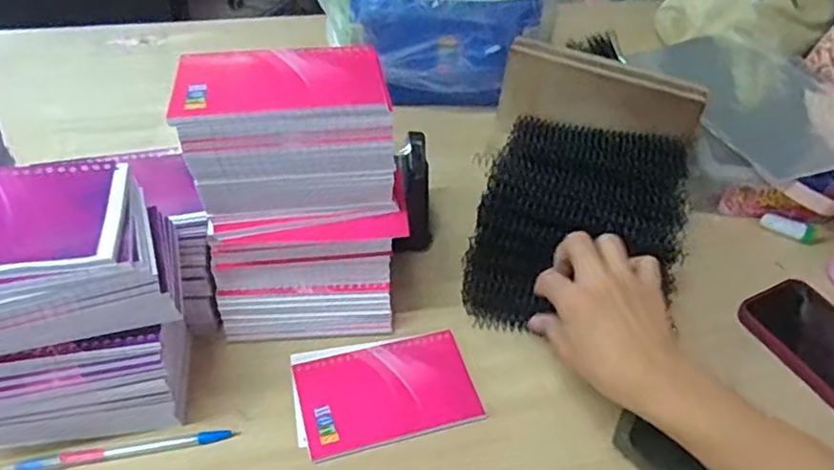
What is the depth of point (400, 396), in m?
0.47
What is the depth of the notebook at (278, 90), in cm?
40.5
